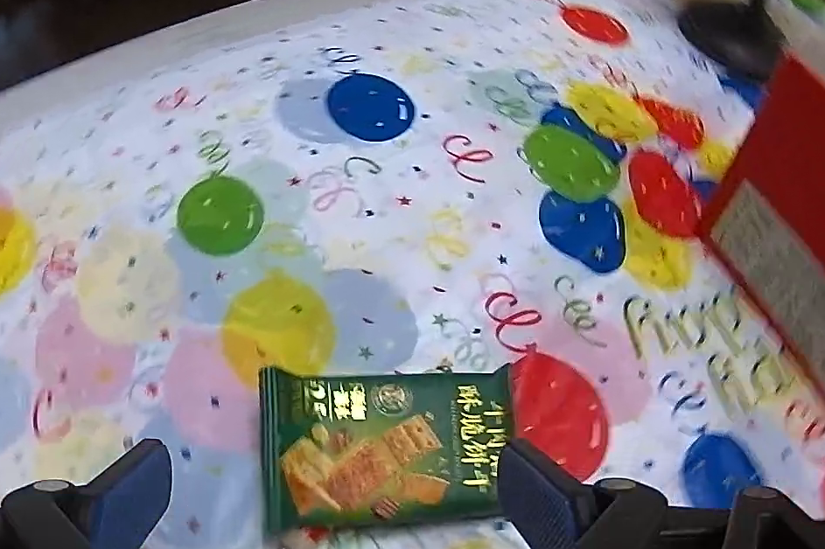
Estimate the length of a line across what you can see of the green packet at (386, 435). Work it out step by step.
Actual size ≈ 4.7 cm
Edges: (385, 375), (388, 522)
Size in the image = √((388 - 385)² + (522 - 375)²) = 147 px
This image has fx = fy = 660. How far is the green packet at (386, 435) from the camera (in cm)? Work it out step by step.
Distance = focal length · actual size / size in the image = 660 · 4.7 / 147 = 21.1 cm
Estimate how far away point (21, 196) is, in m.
0.288
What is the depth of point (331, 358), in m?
0.240
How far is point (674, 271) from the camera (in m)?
0.264
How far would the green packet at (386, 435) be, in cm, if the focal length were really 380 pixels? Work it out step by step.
Distance = focal length · actual size / size in the image = 380 · 4.7 / 147 = 12.1 cm
